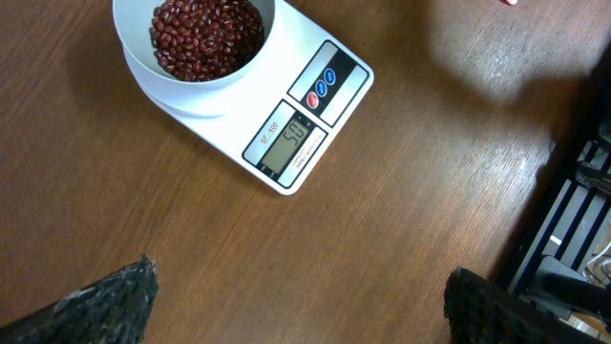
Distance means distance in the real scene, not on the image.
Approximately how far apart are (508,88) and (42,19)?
0.491 metres

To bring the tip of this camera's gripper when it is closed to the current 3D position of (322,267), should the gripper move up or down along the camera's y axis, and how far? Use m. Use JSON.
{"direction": "down", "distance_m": 0.061}

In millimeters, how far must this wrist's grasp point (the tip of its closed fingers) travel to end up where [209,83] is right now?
183

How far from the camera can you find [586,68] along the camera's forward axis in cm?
34.4

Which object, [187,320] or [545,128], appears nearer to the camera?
[187,320]

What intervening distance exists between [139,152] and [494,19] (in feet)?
1.323

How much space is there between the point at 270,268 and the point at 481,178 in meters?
0.240

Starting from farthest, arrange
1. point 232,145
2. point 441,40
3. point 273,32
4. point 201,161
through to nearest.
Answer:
point 441,40 > point 201,161 > point 232,145 > point 273,32

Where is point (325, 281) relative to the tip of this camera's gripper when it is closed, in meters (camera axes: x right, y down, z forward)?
(0.020, 0.076, 0.216)

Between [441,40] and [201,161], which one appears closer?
[201,161]

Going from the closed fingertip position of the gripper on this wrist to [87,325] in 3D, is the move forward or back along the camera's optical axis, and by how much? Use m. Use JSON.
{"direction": "back", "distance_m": 0.029}

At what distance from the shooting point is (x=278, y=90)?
29.5cm

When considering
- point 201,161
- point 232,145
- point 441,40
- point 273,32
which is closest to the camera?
point 273,32

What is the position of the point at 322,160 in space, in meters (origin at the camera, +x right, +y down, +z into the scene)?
(0.016, -0.013, 0.318)

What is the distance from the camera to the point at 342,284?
0.313 metres

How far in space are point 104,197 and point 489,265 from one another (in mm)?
399

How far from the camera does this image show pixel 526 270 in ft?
1.001

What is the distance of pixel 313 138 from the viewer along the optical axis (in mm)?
301

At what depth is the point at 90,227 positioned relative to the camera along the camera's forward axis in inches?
11.79

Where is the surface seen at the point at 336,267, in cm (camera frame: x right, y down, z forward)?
(3.1, 9.6, 31.3)

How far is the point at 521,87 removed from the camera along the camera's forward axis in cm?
33.7

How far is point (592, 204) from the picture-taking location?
31.7 cm

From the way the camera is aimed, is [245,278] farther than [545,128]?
No

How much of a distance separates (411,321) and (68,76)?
1.398ft

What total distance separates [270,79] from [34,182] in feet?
0.822

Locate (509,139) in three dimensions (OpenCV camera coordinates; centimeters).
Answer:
(22.0, -3.6, 33.3)

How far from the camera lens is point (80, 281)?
0.296m
